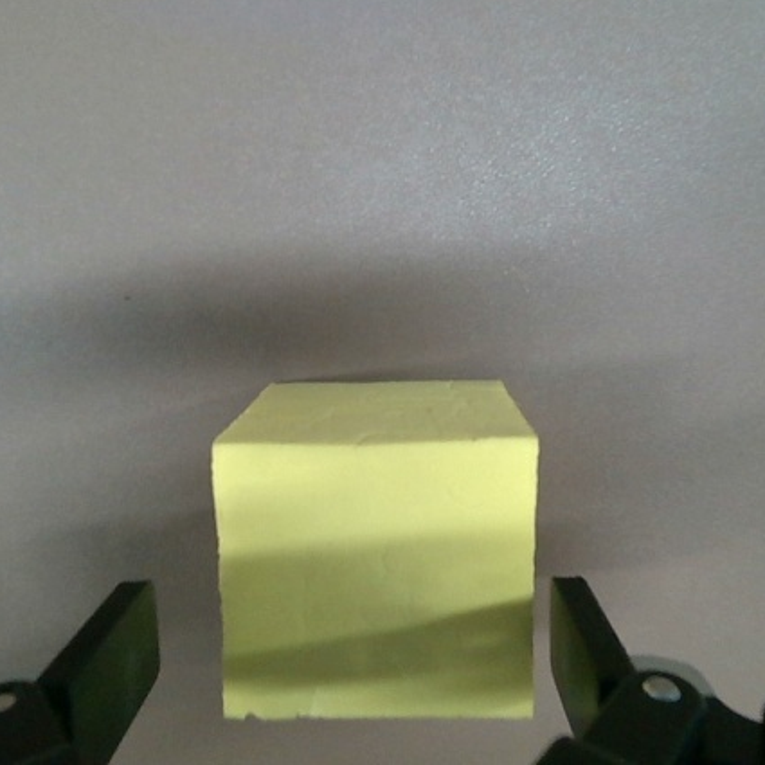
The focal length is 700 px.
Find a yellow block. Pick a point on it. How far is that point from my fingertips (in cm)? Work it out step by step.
Where the fingertips would meet: at (354, 589), depth ~ 16.4 cm
Yellow block: at (378, 503), depth ~ 13.4 cm
Ahead = object depth - fingertip depth = 13.4 - 16.4 = -3.0 cm
Right of the fingertips ~ 0.7 cm
Down from the fingertips ~ -2.7 cm
Straight-line distance = sqrt(ahead**2 + right**2 + down**2) = sqrt((-3.0)**2 + 0.7**2 + (-2.7)**2) = 4.1 cm
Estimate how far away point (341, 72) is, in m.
0.18
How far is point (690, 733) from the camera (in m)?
0.10
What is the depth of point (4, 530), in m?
0.19
